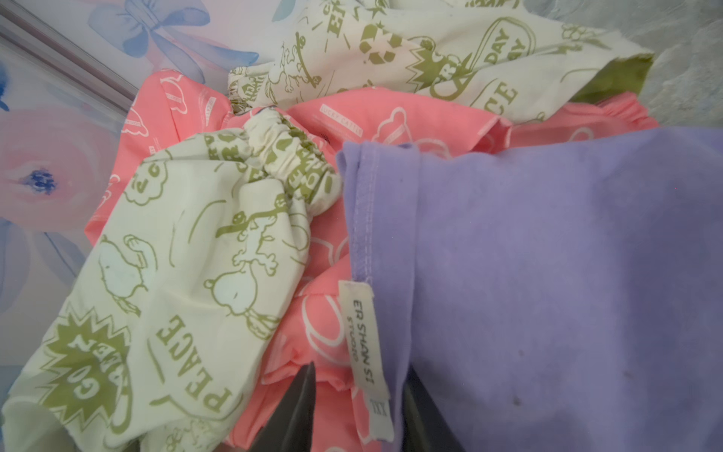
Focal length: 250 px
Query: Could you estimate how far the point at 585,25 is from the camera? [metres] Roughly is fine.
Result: 0.21 m
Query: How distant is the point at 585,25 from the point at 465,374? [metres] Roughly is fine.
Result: 0.29 m
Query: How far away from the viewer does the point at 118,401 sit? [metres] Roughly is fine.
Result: 0.12 m
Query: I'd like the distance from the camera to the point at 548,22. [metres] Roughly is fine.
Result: 0.17 m
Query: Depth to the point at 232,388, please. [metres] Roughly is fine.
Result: 0.10 m
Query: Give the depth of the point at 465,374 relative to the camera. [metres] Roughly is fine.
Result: 0.08 m
